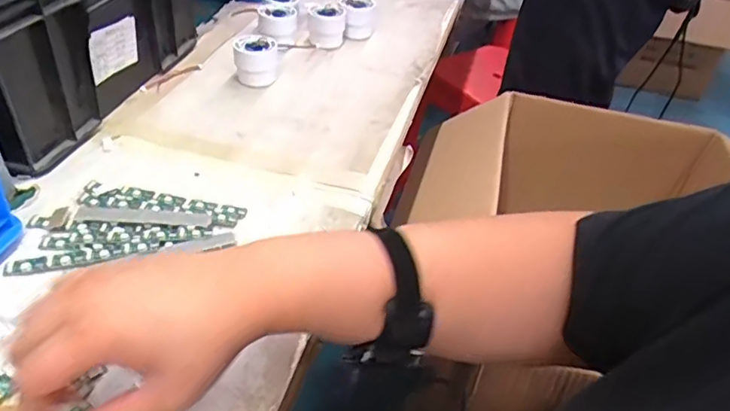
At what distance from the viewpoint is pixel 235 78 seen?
2.428ft

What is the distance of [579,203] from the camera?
1.182m

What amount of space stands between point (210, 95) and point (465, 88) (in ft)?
2.801

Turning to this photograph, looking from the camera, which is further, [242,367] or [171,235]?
[171,235]

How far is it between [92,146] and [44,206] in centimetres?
10.1

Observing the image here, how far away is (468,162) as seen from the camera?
43.98 inches

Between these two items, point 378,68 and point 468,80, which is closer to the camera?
point 378,68

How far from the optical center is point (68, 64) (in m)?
0.584

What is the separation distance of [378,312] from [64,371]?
0.593ft

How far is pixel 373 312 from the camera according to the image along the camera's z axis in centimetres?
36.7

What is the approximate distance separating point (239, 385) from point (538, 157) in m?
0.846

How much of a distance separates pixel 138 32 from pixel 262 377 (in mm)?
462

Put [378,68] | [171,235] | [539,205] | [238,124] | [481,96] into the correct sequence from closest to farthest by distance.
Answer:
[171,235]
[238,124]
[378,68]
[539,205]
[481,96]

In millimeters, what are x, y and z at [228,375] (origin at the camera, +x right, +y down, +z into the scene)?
(-98, 122, 407)

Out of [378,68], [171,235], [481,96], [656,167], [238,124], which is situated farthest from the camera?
[481,96]

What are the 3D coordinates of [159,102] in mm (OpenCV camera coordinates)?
(-245, -123, 680)

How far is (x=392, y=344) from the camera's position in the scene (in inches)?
15.10

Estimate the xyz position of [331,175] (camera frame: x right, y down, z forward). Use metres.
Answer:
(-0.035, -0.032, 0.591)

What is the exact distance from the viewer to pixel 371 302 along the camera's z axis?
14.38 inches

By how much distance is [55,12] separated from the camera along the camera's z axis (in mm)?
541

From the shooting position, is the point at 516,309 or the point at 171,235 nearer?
the point at 516,309

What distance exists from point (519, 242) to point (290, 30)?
0.542 m

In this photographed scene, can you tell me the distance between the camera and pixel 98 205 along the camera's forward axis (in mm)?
522
